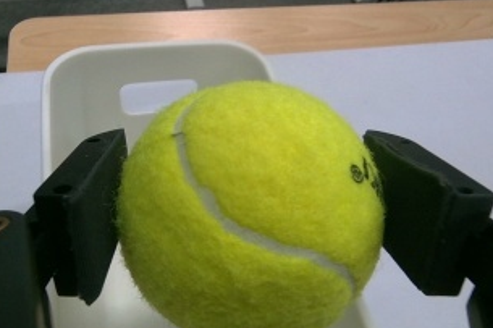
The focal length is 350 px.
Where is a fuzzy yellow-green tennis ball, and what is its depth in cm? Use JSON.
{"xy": [251, 220], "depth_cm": 5.8}
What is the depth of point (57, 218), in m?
0.071
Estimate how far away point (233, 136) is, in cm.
6.1
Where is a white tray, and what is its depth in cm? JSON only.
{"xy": [105, 81], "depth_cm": 17.0}
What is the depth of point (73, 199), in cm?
7.0
